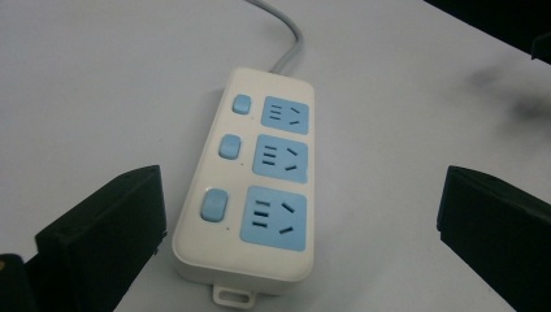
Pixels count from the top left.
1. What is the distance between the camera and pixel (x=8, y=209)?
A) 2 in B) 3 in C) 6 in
C)
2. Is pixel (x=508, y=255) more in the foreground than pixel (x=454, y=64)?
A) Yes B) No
A)
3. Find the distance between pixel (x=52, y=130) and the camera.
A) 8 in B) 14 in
A)
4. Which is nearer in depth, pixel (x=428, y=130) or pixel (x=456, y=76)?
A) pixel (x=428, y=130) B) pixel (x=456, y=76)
A)
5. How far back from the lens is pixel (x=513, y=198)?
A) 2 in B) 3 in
B)
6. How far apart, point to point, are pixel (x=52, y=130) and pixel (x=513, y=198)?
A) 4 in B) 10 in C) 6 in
B)
